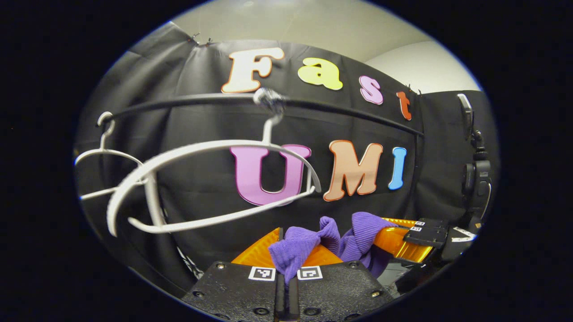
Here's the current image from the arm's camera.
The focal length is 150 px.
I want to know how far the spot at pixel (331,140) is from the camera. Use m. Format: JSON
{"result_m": 0.548}
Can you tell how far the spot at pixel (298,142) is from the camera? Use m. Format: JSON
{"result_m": 0.530}
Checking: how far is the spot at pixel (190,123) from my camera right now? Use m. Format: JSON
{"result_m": 0.456}
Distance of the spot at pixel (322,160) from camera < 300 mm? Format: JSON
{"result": false}
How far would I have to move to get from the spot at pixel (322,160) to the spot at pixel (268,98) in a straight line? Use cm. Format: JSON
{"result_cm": 41.9}
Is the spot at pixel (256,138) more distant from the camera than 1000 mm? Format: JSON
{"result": false}
